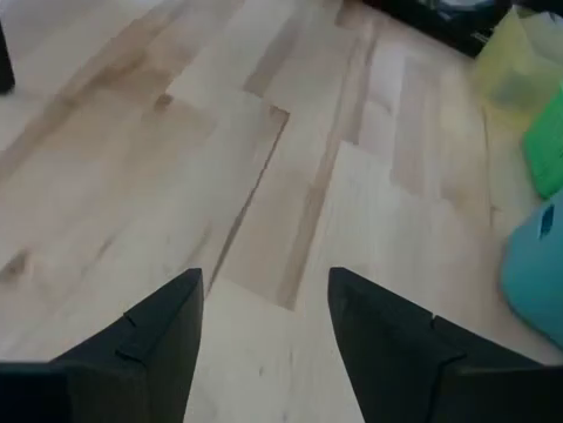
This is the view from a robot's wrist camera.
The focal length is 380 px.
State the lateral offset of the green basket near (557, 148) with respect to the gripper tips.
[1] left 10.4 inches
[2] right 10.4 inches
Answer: 2
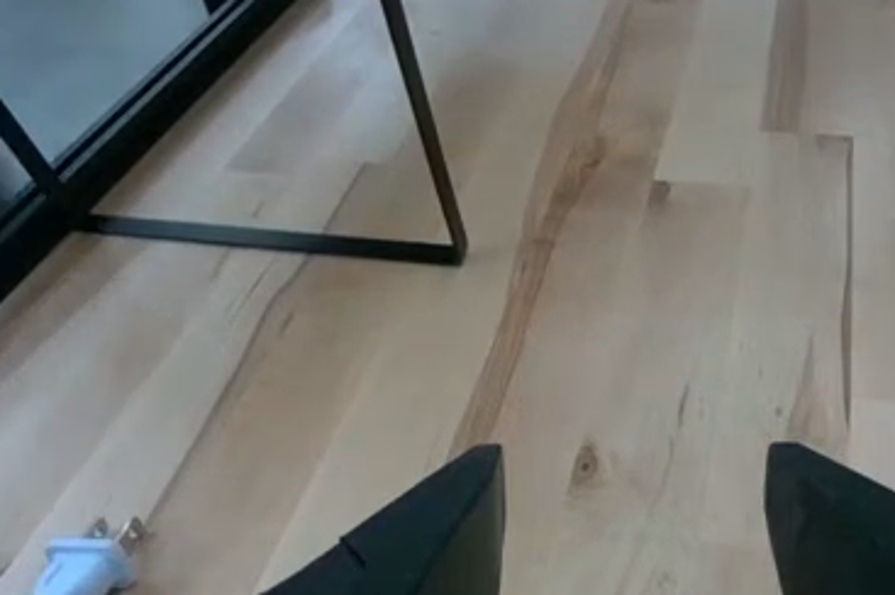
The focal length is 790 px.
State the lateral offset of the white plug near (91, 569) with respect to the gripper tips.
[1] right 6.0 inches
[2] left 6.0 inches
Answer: 2
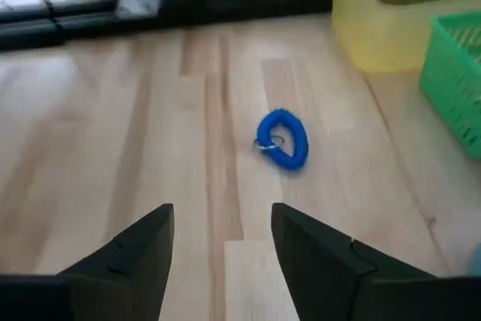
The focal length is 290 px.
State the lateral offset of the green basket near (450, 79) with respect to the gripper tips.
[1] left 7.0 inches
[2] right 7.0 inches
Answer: 2
